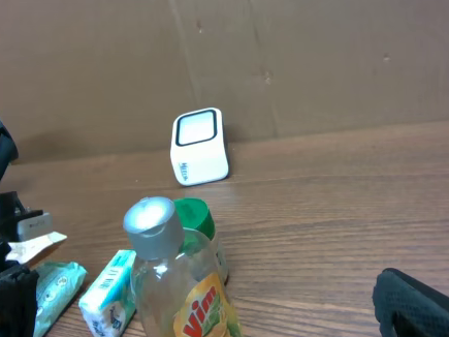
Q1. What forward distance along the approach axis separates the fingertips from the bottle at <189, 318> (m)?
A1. 0.069m

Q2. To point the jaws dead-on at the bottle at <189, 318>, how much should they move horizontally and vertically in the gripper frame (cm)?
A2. Left by 1.6cm and down by 9.6cm

